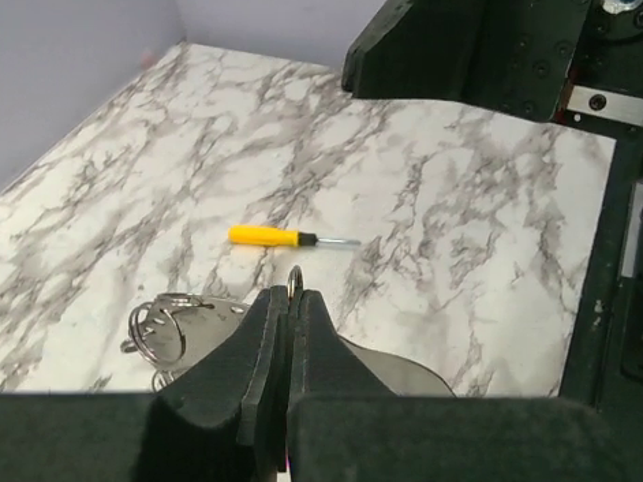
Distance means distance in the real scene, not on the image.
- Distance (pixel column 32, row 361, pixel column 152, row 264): 15.2 centimetres
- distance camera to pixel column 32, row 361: 52.5 centimetres
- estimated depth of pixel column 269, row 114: 75.7 centimetres
